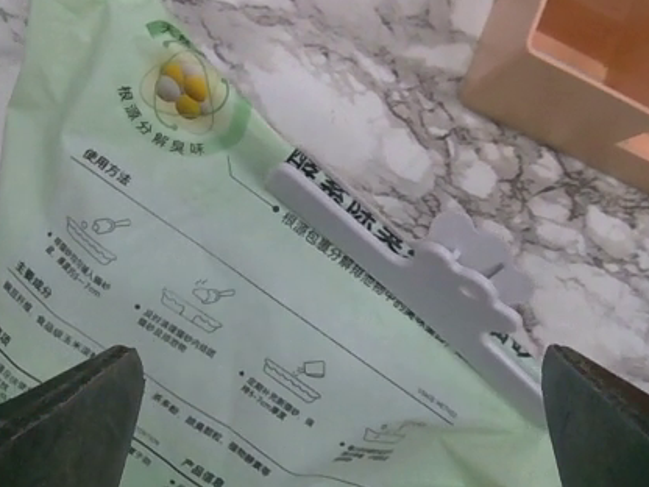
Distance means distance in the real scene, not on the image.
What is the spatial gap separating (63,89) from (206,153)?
5.6 centimetres

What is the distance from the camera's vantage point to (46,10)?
24.1cm

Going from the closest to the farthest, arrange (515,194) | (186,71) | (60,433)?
1. (60,433)
2. (186,71)
3. (515,194)

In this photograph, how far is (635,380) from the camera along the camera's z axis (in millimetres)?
397

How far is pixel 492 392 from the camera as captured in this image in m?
0.26

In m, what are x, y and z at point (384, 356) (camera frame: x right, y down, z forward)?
(0.023, 0.043, 0.253)

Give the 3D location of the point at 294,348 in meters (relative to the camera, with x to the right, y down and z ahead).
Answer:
(-0.011, 0.039, 0.250)

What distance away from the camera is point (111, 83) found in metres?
0.24

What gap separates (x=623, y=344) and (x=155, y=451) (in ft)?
0.93

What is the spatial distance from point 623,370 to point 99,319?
307 millimetres

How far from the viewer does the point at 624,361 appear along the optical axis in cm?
39.7

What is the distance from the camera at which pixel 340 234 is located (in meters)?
0.24

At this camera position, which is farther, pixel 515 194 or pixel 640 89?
pixel 515 194

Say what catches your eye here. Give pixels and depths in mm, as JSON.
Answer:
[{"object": "grey clip", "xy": [439, 283], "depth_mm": 232}]

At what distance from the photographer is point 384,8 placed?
0.39 meters

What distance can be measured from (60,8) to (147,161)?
0.192ft

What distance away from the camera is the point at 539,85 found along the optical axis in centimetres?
33.0

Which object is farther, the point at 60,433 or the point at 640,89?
the point at 640,89
